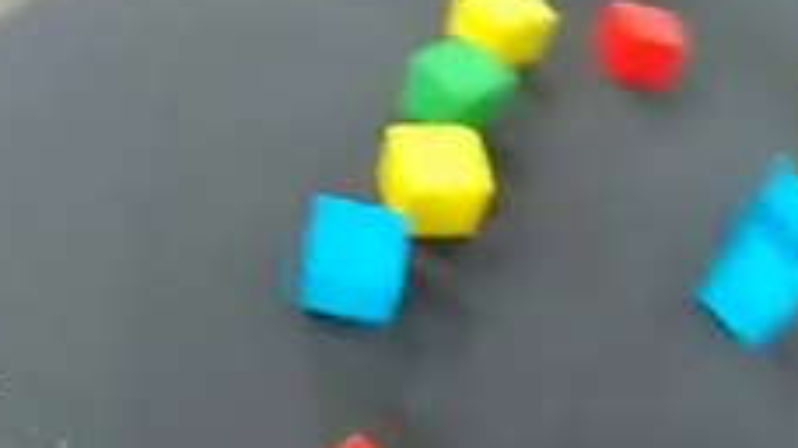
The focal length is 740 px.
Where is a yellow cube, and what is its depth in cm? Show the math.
Pixel: (439, 183)
Edges: (379, 180), (491, 180)
Apparent span = 491 - 379 = 112 px
True span ≈ 4.0 cm
Depth = focal length * true span / apparent span = 740 * 4.0 / 112 = 26.4 cm
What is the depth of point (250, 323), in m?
0.25
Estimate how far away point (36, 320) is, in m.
0.24
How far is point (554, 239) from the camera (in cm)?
28.8
